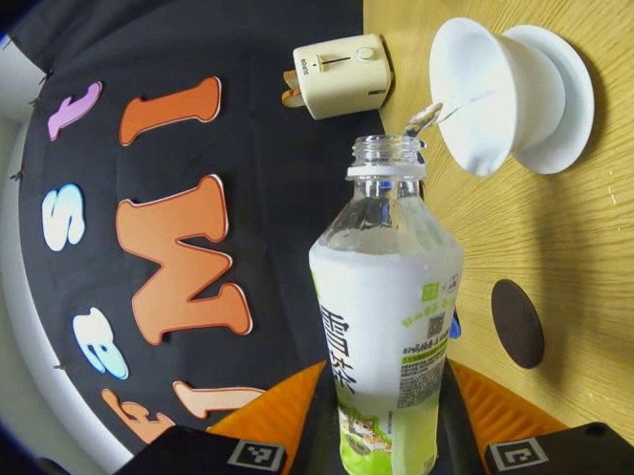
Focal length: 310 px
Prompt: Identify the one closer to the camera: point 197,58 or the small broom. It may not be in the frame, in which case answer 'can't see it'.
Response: can't see it

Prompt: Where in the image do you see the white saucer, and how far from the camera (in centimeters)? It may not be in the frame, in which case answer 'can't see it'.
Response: 572,117, 7.8 cm

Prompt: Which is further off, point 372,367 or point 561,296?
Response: Point 561,296

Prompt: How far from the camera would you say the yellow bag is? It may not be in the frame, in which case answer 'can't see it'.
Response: can't see it

